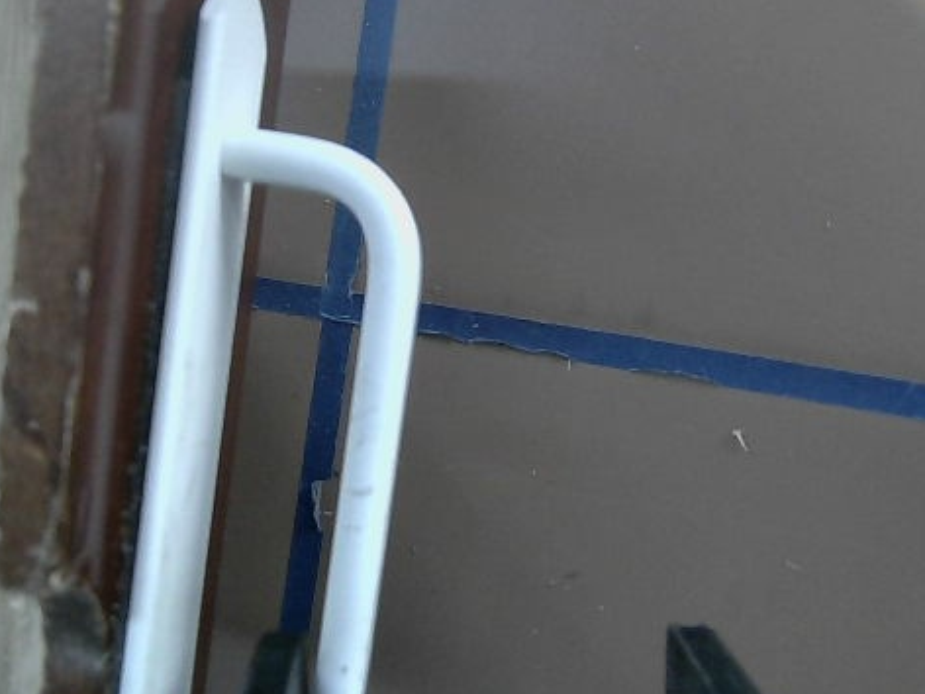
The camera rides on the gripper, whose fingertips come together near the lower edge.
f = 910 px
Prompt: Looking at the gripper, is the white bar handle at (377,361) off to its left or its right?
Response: Left

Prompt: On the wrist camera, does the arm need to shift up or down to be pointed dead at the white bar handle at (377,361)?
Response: Up

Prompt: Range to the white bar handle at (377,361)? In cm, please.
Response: About 13.1 cm

